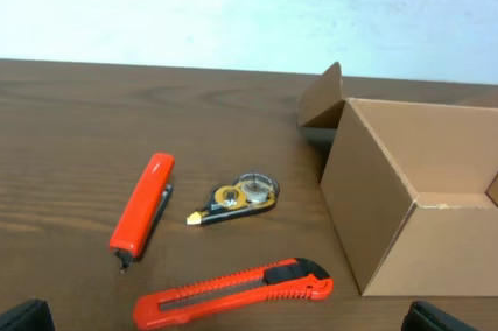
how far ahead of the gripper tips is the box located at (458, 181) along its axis approx. 0.29 meters
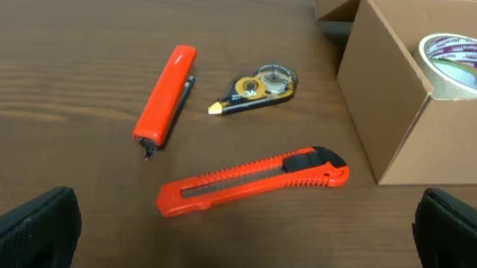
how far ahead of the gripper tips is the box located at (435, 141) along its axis approx. 0.14 meters
